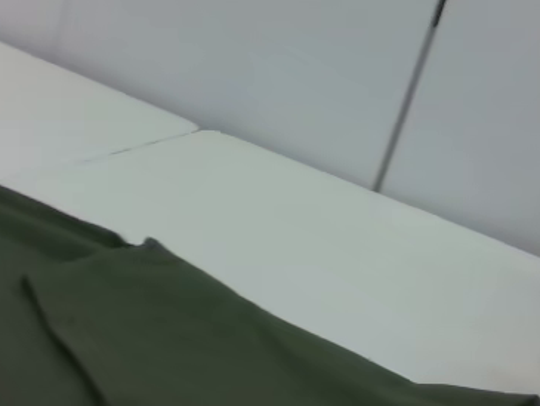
- Along the viewing direction, how far away is point <286, 135>? (in inches)
- 35.1 inches
- Along the viewing direction, how far away is point <490, 166>? (in inches)
- 32.5 inches
- Along the viewing direction, how far away is point <258, 107>? (in inches)
- 35.3 inches
- Along the viewing direction, how far away is point <241, 390>? (in inches)
- 17.6 inches
- Along the viewing direction, how far away is point <19, 101>? (in inches)
- 31.8 inches
